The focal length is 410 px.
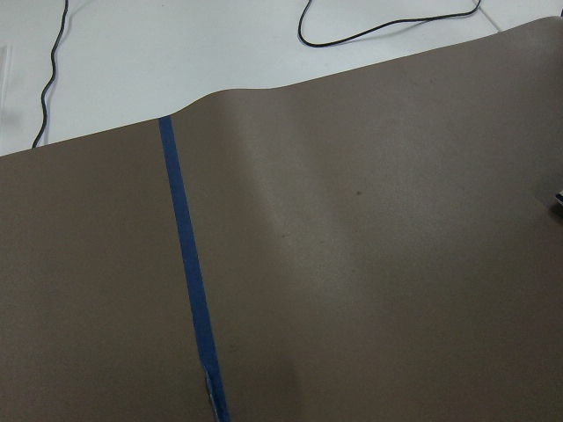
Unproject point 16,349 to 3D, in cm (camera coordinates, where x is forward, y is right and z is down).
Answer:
(24.5, -16.0, 8.2)

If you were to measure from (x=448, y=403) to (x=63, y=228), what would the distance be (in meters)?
0.265

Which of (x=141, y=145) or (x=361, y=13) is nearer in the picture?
(x=141, y=145)

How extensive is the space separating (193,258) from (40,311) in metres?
0.099

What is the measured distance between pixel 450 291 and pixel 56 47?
0.568 meters

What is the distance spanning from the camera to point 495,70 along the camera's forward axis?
13.12 inches

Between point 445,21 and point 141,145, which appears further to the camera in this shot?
point 445,21

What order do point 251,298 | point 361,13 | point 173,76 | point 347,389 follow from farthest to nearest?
point 361,13 → point 173,76 → point 251,298 → point 347,389

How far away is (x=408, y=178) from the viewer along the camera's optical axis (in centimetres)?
28.8

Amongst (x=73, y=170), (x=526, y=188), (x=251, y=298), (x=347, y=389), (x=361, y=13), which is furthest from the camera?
(x=361, y=13)

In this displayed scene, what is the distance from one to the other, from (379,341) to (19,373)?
210 millimetres

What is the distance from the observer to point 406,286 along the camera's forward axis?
0.249 m

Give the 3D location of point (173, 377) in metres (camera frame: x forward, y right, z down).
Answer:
(0.231, -0.061, 0.093)

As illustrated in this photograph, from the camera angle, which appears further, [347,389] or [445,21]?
[445,21]

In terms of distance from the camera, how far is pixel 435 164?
29.2cm

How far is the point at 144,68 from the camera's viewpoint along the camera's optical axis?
1.691 feet

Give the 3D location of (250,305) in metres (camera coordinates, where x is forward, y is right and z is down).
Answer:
(0.249, -0.019, 0.056)

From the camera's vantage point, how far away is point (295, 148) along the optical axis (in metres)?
0.307

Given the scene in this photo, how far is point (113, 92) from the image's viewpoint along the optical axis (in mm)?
496

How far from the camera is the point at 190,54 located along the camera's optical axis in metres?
0.523

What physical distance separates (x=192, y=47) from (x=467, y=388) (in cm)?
48.8

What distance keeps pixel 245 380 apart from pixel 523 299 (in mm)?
168

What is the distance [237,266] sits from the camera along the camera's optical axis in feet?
0.860
